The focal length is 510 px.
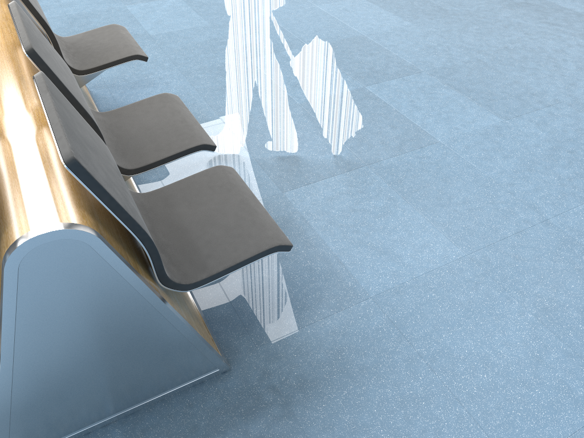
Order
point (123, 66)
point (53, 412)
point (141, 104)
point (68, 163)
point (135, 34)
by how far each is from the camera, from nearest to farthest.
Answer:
1. point (68, 163)
2. point (53, 412)
3. point (141, 104)
4. point (123, 66)
5. point (135, 34)

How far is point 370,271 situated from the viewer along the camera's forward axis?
207 centimetres

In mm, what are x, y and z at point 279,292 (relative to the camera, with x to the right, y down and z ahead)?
(-50, 288, 1974)

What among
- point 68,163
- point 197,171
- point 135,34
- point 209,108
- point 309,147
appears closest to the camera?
point 68,163

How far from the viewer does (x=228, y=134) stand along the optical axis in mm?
2614

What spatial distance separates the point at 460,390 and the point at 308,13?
3515mm

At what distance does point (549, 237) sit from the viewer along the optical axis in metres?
2.23

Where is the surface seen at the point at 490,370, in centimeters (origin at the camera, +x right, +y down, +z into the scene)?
(68, 52, 172)

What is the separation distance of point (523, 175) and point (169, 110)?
5.82 feet

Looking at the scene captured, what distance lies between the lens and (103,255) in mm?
1174

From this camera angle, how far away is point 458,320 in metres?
1.89

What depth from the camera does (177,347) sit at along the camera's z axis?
151cm

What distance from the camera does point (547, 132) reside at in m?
2.89

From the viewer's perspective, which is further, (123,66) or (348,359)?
(123,66)

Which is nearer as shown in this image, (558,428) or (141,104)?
(558,428)

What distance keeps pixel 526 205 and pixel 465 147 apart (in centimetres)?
51

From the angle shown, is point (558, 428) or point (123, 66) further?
point (123, 66)

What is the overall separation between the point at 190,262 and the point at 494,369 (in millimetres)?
1086

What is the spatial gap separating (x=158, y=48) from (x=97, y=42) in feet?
3.15

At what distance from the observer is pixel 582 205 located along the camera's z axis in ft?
7.87

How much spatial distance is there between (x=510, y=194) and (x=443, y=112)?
809 millimetres

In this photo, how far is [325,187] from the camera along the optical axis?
248 centimetres

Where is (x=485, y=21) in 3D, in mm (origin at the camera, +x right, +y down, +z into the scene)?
(1605, -1633, 4192)
